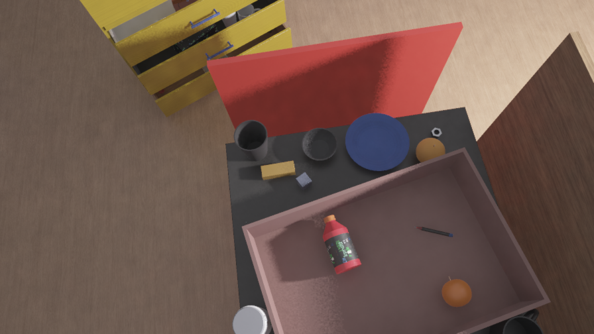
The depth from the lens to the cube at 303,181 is 113 cm.
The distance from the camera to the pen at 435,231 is 108 cm.
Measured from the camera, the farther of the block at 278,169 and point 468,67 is point 468,67.
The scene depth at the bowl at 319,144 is 120 cm.
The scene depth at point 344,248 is 102 cm.
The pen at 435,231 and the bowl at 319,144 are 40 cm apart.
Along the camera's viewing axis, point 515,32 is 206 cm out.
